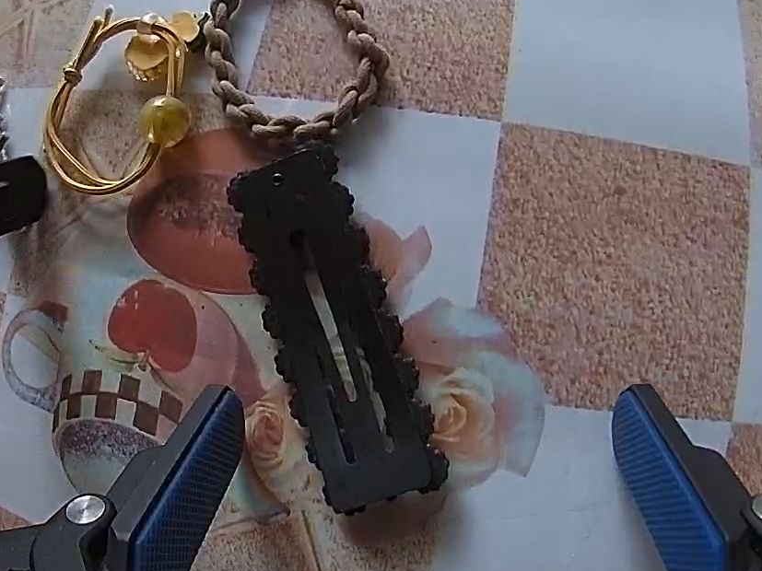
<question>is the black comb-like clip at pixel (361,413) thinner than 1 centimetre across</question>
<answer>no</answer>
